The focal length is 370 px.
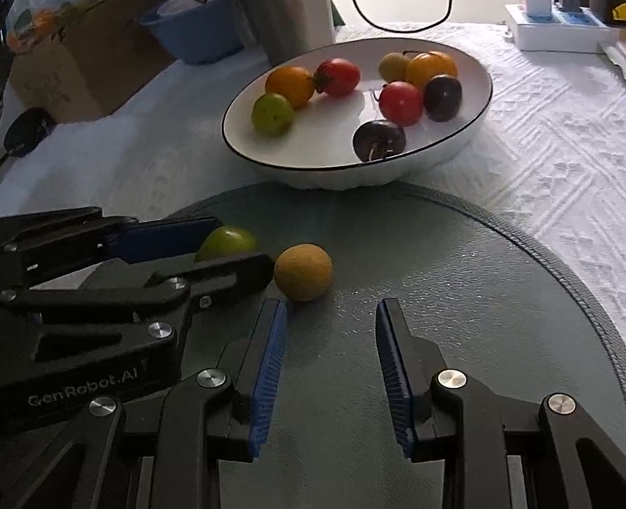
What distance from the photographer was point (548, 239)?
148mm

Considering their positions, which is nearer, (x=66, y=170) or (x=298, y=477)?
(x=298, y=477)

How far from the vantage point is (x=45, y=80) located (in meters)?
0.360

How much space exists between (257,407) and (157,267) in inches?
6.10

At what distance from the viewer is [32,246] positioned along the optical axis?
0.414ft

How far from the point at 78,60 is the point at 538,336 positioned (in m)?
0.481

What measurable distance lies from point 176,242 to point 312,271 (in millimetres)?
70

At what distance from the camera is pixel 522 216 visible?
160mm

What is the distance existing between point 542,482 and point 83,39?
0.501 meters

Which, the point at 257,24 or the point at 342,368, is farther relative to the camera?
the point at 257,24

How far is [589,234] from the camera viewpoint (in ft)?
0.463

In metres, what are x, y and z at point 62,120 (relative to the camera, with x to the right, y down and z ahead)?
(-0.378, -0.185, 0.430)

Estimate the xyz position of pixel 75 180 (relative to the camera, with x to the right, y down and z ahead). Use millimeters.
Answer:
(-239, -66, 310)

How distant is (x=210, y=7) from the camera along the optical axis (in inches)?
12.66

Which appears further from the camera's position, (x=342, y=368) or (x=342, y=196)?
(x=342, y=196)

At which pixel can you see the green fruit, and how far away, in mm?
(227,242), 164 mm

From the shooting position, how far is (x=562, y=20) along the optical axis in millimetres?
228

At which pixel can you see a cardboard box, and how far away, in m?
(77, 60), 0.317 m

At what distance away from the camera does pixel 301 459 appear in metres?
0.122
